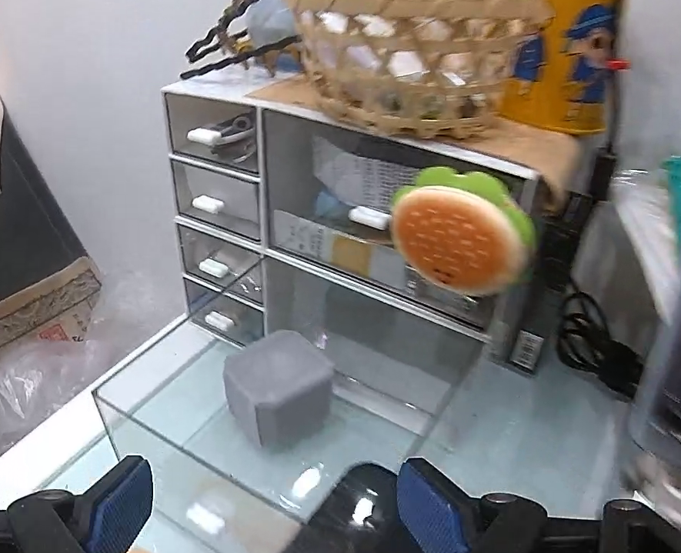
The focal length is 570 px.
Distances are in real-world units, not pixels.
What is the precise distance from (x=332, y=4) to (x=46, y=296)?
68.1 cm

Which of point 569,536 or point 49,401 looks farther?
point 49,401

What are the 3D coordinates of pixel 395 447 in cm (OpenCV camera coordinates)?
(3.5, 10.5, 34.3)

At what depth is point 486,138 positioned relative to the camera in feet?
0.879

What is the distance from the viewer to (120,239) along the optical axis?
72.3 cm

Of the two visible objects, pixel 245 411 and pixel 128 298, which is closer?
pixel 245 411

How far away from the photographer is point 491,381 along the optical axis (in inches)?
15.52

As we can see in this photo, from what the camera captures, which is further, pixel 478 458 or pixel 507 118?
pixel 478 458

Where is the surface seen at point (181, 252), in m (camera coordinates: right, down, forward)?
(-0.111, -0.018, 0.392)

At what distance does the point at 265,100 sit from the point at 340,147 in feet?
0.165

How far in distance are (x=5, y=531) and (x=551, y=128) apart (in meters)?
0.302

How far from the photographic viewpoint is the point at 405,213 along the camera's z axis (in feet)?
0.814

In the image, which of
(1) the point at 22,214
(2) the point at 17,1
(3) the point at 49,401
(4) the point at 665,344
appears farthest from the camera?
(1) the point at 22,214

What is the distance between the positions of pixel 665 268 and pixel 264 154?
218 millimetres

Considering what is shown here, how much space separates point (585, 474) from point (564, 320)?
121 mm

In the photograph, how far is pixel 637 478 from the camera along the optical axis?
168mm

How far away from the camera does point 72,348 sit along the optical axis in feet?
1.911

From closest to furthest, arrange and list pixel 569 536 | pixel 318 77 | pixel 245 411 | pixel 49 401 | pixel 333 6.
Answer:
1. pixel 569 536
2. pixel 333 6
3. pixel 318 77
4. pixel 245 411
5. pixel 49 401

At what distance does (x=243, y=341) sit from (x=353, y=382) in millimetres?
88

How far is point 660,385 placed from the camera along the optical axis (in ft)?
0.466

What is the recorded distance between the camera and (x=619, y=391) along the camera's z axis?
0.377m

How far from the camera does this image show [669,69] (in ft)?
1.008

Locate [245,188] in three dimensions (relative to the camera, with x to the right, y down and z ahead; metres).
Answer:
(-0.056, -0.052, 0.333)
